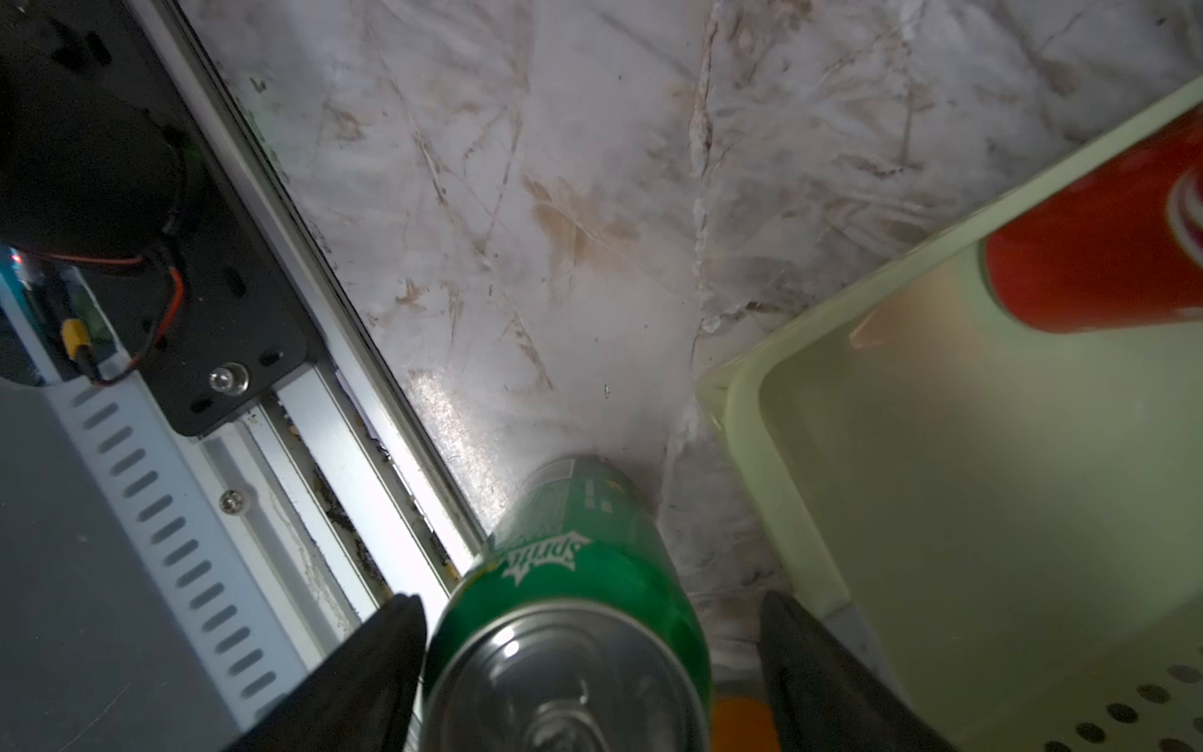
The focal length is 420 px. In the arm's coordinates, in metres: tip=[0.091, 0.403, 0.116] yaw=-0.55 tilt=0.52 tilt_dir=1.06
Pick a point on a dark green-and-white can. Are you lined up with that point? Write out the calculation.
Dark green-and-white can: pixel (566, 659)
Going straight down, the gripper lands at: (595, 614)
Gap right in the image ≈ -0.005 m
Gap up in the image ≈ -0.001 m
Image right, in the arm's axes = (cos(yaw), sin(yaw)) = (cos(-0.55), sin(-0.55)) = (0.853, -0.523)
Image up, in the arm's axes = (-sin(yaw), cos(yaw)) = (0.523, 0.853)
Move = gap right × image right + gap up × image up = -0.005 × (0.853, -0.523) + (-0.001) × (0.523, 0.853) = (-0.005, 0.002) m
Target = tip + move = (0.091, 0.403) + (-0.005, 0.002) = (0.086, 0.405) m
Length of the move = √((-0.005)² + 0.002²) = 0.005 m
Lined up (within 0.02 m)? 0.005 < 0.02, so yes
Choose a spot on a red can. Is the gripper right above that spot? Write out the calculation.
Red can: pixel (1054, 283)
Going straight down, the gripper lands at: (595, 614)
Gap right in the image ≈ 0.177 m
Gap up in the image ≈ 0.090 m
Image right, in the arm's axes = (cos(yaw), sin(yaw)) = (cos(-0.55), sin(-0.55)) = (0.853, -0.523)
Image up, in the arm's axes = (-sin(yaw), cos(yaw)) = (0.523, 0.853)
Move = gap right × image right + gap up × image up = 0.177 × (0.853, -0.523) + 0.090 × (0.523, 0.853) = (0.198, -0.016) m
Target = tip + move = (0.091, 0.403) + (0.198, -0.016) = (0.289, 0.387) m
Length of the move = √(0.198² + (-0.016)²) = 0.199 m
Lined up (within 0.02 m)? 0.199 ≥ 0.02, so no
